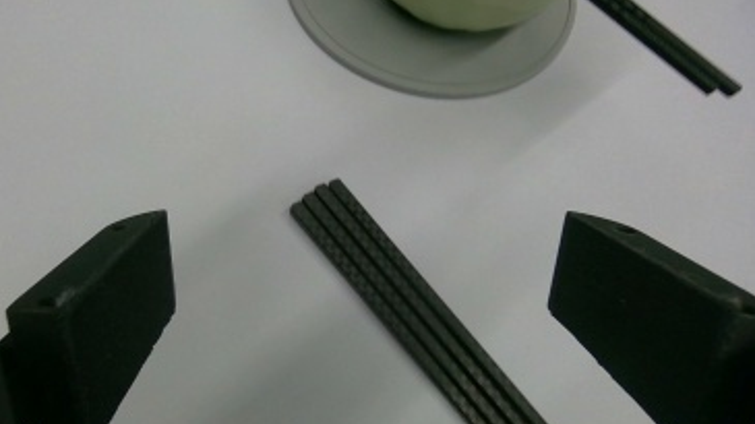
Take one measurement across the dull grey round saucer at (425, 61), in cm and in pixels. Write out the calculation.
Real span ≈ 13.6 cm
Edge pixels: (291, 7), (554, 54)
Span in the image = √((554 − 291)² + (54 − 7)²) = 267 px
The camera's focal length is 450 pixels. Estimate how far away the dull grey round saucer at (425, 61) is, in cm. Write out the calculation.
Depth = focal length × real span / span in the image = 450 × 13.6 / 267 = 22.9 cm
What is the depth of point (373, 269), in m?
0.181
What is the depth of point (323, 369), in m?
0.170
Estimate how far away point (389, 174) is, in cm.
20.1
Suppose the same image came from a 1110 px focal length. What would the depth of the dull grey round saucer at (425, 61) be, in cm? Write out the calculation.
Depth = focal length × real span / span in the image = 1110 × 13.6 / 267 = 56.5 cm
